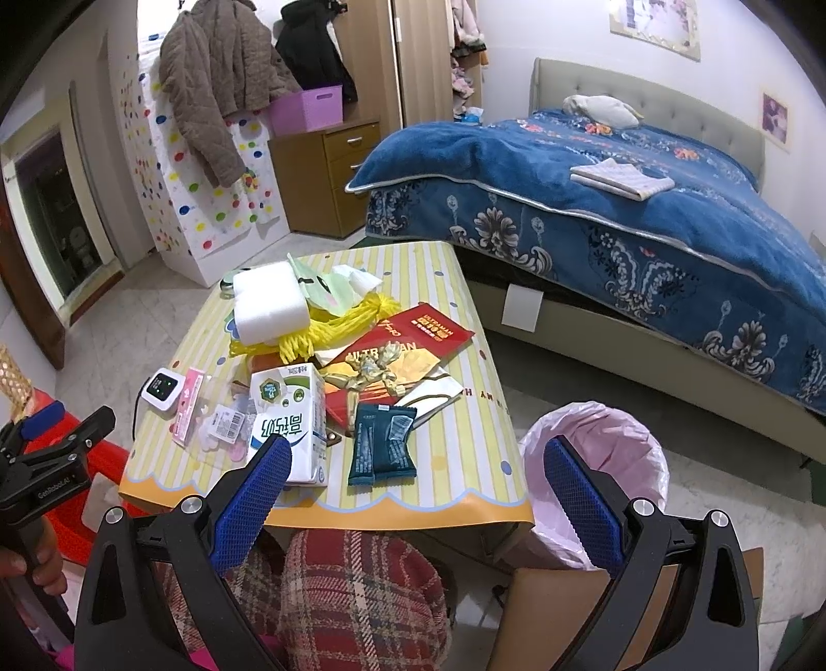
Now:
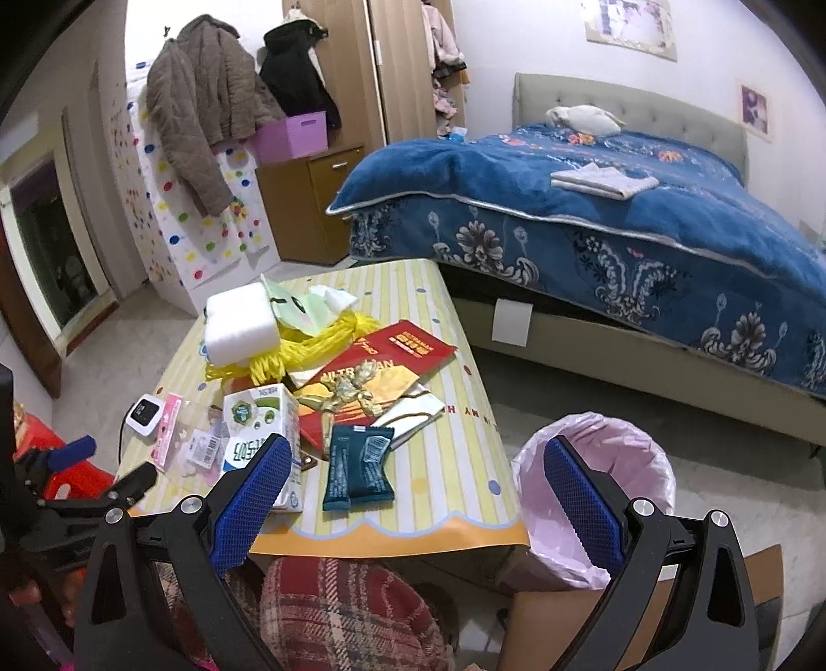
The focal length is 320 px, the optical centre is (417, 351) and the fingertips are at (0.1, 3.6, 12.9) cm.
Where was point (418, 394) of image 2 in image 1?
[438, 376]
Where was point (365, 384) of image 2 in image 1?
[389, 365]
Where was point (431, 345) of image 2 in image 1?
[451, 329]
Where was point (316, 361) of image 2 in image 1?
[341, 341]
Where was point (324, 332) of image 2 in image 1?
[350, 313]
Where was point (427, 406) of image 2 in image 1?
[447, 388]
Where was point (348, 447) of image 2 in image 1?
[374, 425]
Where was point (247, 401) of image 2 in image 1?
[275, 379]
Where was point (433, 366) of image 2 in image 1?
[453, 349]
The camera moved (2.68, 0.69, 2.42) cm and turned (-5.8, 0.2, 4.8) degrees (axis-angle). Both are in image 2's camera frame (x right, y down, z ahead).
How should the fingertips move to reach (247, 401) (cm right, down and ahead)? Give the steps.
Same point in image 1: (275, 379)
Lens distortion: too large to triangulate
Depth by eye ≈ 24.4 cm
Right of the camera ≈ -14.5 cm
Down from the camera ≈ 4.3 cm
From the fingertips = (right, down, depth) − fingertips = (-14.5, 4.3, 24.4) − (0.1, 3.6, 12.9) = (-14.6, 0.7, 11.5) cm
Between the fingers? no
